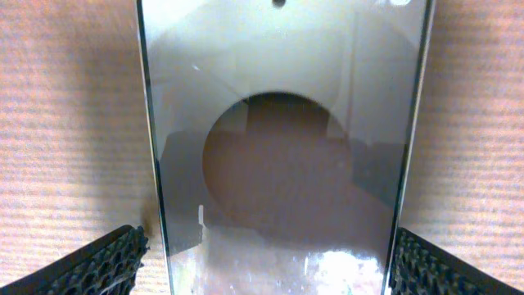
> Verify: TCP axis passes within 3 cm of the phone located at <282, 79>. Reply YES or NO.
NO
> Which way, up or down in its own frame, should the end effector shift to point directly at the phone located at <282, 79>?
Up.
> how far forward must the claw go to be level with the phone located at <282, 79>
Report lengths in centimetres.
Roughly 1.0 cm.
